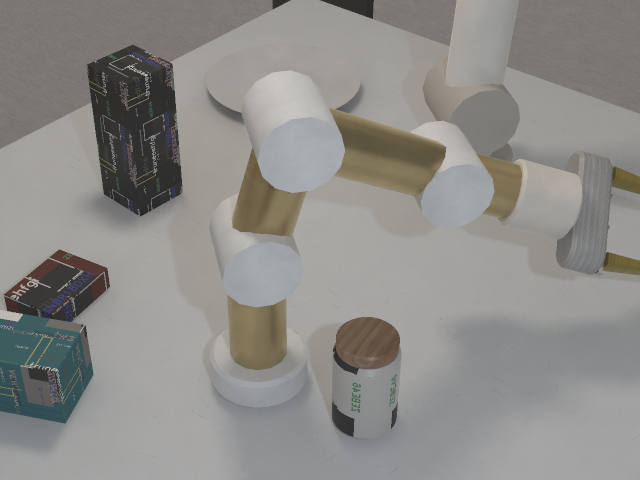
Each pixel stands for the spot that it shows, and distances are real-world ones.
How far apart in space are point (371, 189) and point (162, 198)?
0.861 feet

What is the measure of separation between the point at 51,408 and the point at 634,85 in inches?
112.84

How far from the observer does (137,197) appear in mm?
1290

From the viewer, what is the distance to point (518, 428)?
1.039m

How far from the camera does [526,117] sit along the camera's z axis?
150.6 cm

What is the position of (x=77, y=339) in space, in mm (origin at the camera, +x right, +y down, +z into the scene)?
(-234, 96, 1034)

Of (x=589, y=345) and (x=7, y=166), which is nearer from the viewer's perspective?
(x=589, y=345)

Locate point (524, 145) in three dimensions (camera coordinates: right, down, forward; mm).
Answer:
(276, -127, 1447)

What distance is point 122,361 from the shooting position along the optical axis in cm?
110.7

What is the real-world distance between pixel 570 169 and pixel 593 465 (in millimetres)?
302

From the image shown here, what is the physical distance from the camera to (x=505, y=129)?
1.310 m

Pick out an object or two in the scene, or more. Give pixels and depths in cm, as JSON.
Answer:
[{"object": "jar", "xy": [366, 377], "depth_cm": 97.0}]

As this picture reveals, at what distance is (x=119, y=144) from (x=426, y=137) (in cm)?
39.9

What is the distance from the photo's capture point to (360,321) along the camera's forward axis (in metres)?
0.999

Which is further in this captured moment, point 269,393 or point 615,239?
point 615,239

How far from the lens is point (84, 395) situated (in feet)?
3.503

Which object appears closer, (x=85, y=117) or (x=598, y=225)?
(x=598, y=225)

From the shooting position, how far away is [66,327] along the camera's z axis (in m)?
1.044
